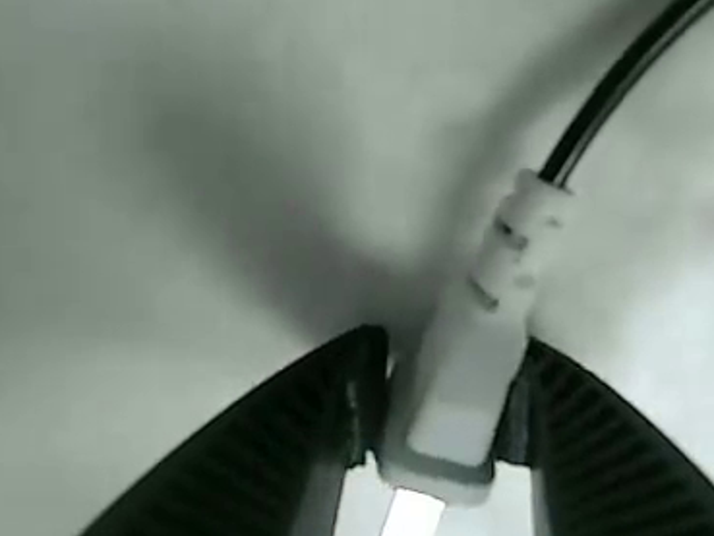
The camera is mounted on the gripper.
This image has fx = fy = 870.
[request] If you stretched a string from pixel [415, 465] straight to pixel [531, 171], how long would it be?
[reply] 4.1 cm.
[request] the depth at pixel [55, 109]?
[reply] 10.5 cm.
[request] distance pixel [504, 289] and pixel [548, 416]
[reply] 1.6 cm.
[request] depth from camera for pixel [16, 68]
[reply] 10.3 cm.
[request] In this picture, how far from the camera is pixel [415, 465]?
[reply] 11.3 cm.
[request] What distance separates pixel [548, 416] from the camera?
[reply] 10.3 cm.
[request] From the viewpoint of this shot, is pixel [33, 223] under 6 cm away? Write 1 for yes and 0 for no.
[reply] 0
